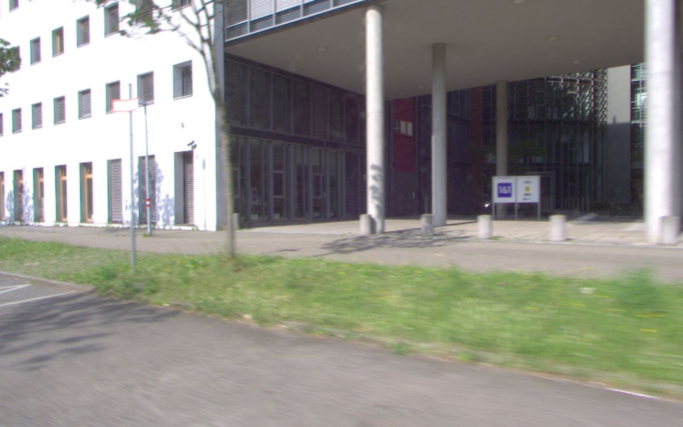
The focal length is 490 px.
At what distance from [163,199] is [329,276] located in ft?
51.5

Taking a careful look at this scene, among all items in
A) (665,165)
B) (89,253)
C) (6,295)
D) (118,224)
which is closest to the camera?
(6,295)

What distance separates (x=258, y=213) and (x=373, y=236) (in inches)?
394

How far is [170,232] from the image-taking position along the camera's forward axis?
18.9 meters

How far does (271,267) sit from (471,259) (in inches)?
150

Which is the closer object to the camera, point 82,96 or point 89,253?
point 89,253

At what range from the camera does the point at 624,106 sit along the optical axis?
39.2 metres

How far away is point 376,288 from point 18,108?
32010mm

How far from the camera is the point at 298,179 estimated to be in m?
29.0

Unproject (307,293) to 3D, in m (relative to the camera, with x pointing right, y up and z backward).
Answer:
(-0.46, -1.06, -6.71)

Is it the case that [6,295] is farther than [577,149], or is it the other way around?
[577,149]

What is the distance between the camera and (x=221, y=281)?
7778mm

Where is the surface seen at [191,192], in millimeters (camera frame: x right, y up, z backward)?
(-6351, 856, -21401)

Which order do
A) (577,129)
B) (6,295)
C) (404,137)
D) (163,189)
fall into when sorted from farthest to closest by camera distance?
(577,129) > (404,137) > (163,189) > (6,295)

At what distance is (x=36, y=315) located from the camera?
7.03m

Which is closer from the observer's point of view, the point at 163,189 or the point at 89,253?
the point at 89,253

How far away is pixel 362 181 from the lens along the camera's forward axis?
28241 millimetres

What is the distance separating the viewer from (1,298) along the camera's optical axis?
27.7 feet

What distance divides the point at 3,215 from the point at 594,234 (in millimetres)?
34661

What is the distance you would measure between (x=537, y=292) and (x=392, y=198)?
24.8 m

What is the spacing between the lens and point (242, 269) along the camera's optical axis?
8.55 m

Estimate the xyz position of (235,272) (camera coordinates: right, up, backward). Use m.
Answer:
(-1.77, -0.96, -8.38)

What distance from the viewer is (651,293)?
16.3ft
